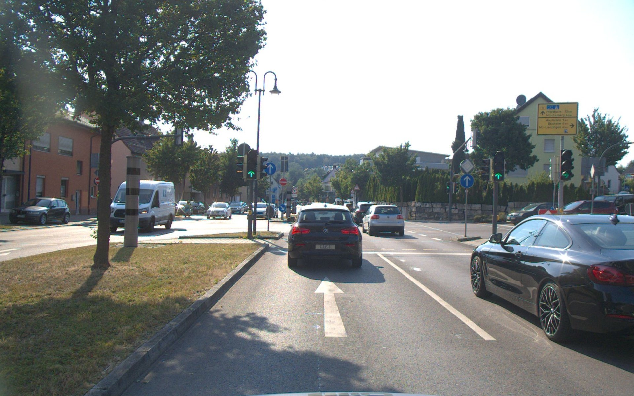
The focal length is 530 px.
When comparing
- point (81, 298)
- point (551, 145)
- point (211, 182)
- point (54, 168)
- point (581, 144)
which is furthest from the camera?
point (211, 182)

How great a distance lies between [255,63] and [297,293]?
4835 millimetres

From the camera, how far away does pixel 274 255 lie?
1516 centimetres

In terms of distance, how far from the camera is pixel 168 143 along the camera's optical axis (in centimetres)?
5374

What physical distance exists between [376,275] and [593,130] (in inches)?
1870

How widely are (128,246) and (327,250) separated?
760 cm

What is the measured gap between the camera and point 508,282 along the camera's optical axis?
9.29 metres

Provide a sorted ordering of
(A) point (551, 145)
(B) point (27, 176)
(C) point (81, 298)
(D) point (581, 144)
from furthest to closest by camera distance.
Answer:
(A) point (551, 145), (D) point (581, 144), (B) point (27, 176), (C) point (81, 298)

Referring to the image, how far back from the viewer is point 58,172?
4026cm

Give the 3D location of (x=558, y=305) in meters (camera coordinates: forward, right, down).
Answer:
(6.04, 2.68, 1.19)

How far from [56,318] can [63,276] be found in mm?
3731

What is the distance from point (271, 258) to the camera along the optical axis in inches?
576

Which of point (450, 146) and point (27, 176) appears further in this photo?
point (450, 146)

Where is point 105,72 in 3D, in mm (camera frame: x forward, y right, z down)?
(8652, -3511, -1901)

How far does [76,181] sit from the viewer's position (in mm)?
43142

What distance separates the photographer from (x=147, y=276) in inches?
393

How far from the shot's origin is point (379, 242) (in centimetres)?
2107

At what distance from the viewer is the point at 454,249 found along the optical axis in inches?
714

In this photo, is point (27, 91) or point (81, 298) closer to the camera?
point (81, 298)

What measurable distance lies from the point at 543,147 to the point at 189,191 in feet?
152

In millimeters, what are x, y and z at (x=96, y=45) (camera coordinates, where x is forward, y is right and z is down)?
(7957, -3365, -2124)

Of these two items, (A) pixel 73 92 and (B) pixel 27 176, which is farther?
(B) pixel 27 176

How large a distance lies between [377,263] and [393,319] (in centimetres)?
660
